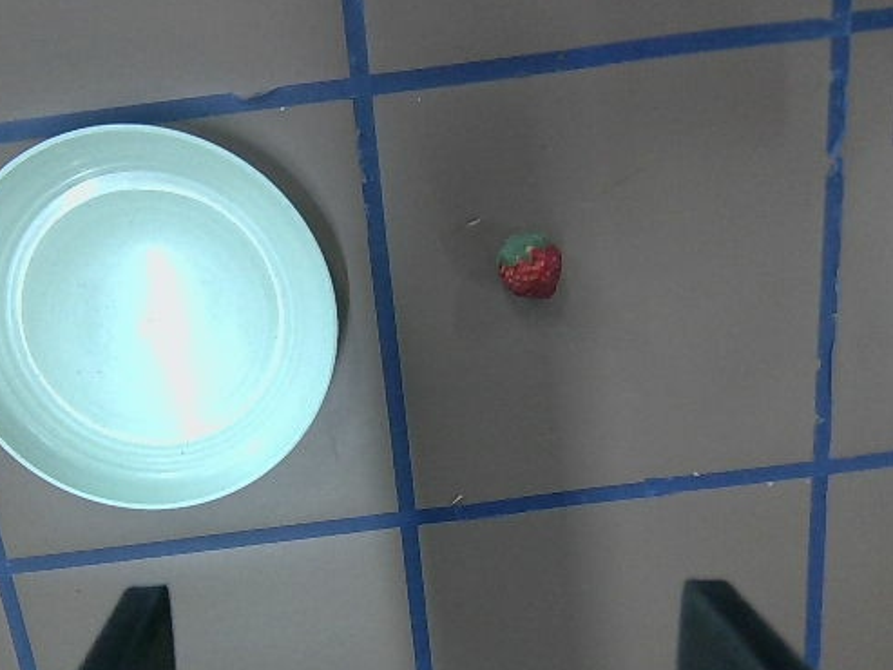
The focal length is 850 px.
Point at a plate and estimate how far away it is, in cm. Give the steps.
Pixel: (142, 310)
Endpoints: (139, 125), (139, 507)
Size in the image = 507 - 125 = 382 px
True size: about 19.6 cm
Depth = focal length * true size / size in the image = 850 * 19.6 / 382 = 43.6 cm
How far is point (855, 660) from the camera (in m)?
0.524
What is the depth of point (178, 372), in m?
0.453
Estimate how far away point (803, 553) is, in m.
0.501
